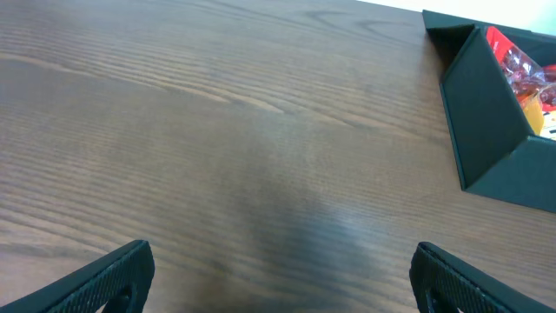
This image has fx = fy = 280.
Comparing the spot at <365, 142> and the spot at <493, 292>, the smaller distance from the camera belongs to the spot at <493, 292>.
Comparing the spot at <267, 99> and the spot at <75, 208>, the smaller distance from the camera belongs to the spot at <75, 208>.
Relative to the camera, the spot at <150, 142> sits at a depth of 26.7cm.
As far as I can tell, the spot at <537, 124> is 26.3cm from the camera.
Relative to the camera, the spot at <255, 152> sits at a depth of 27.2cm.
